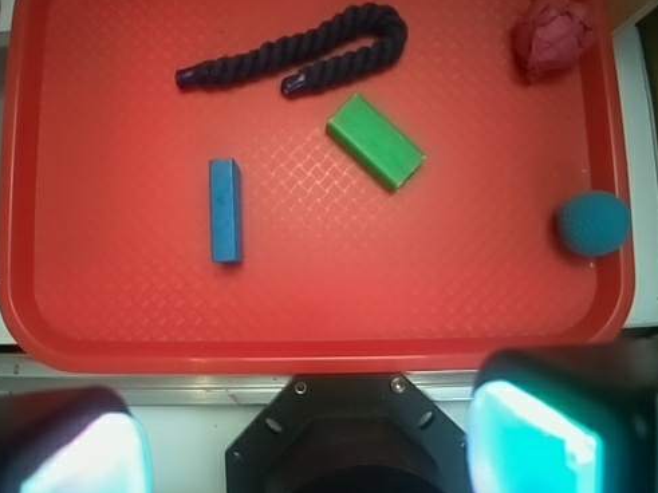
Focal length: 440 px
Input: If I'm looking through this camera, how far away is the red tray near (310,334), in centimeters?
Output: The camera is 28.3 cm from the red tray near (310,334).
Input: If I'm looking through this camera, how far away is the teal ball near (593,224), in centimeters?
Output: The camera is 27.0 cm from the teal ball near (593,224).
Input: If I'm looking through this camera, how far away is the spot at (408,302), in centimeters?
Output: The camera is 28.8 cm from the spot at (408,302).
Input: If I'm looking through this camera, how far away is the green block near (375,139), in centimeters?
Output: The camera is 28.1 cm from the green block near (375,139).
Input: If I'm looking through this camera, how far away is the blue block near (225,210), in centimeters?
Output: The camera is 26.6 cm from the blue block near (225,210).
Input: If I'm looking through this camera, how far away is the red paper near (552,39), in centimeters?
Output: The camera is 27.5 cm from the red paper near (552,39).
